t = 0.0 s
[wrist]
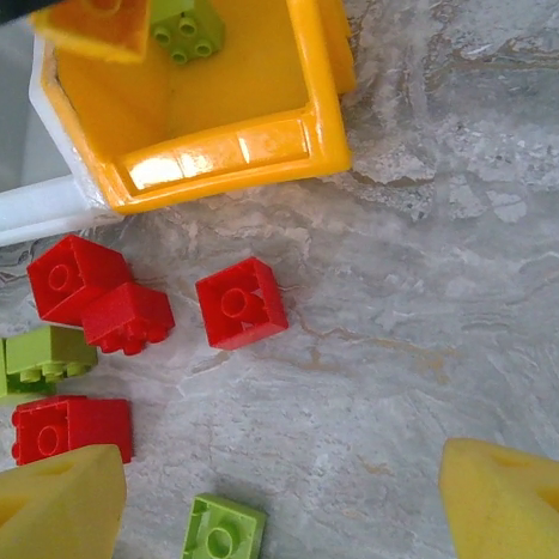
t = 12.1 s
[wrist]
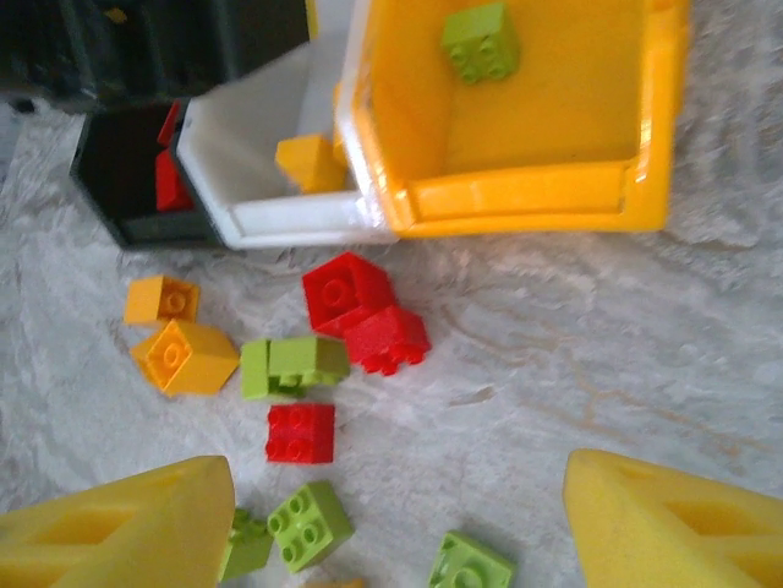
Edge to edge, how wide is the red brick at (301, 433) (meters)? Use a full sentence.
The true width of the red brick at (301, 433) is 0.036 m.
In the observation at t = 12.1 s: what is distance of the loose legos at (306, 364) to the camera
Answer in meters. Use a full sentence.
The loose legos at (306, 364) lies at roughly 0.247 m from the camera.
